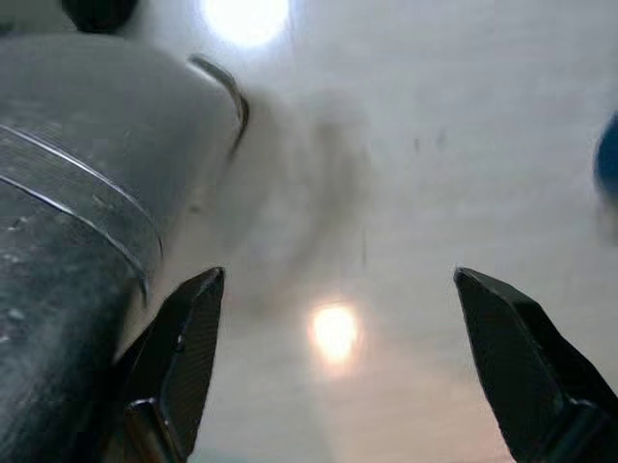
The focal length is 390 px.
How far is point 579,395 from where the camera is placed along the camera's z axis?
66 mm

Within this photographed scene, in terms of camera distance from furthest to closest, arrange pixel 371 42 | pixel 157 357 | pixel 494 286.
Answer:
pixel 371 42 → pixel 494 286 → pixel 157 357

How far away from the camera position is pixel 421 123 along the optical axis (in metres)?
0.572

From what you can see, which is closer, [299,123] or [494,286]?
[494,286]

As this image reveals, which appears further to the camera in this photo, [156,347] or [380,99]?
[380,99]

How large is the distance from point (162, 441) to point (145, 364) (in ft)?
0.044

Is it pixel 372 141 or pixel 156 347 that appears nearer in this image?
pixel 156 347

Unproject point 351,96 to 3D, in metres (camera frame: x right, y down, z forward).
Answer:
(0.060, -0.186, 0.557)

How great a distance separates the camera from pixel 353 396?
2.644ft

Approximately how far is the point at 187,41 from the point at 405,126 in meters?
0.319

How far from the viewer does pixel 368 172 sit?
58.6 cm

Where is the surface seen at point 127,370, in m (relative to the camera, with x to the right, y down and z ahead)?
(-0.034, 0.027, 0.073)

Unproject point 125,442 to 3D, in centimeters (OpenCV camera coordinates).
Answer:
(-3.1, 3.5, 6.4)

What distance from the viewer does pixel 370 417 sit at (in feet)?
2.695

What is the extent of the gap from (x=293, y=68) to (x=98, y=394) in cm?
52.6

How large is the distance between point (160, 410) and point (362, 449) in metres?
0.904

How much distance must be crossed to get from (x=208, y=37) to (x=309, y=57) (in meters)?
0.136

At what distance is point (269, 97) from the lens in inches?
21.40

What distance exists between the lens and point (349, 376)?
2.582ft

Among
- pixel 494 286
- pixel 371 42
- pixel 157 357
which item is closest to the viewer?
pixel 157 357

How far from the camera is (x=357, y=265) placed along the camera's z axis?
0.641 metres

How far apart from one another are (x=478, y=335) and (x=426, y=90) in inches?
20.55

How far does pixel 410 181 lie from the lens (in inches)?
23.50
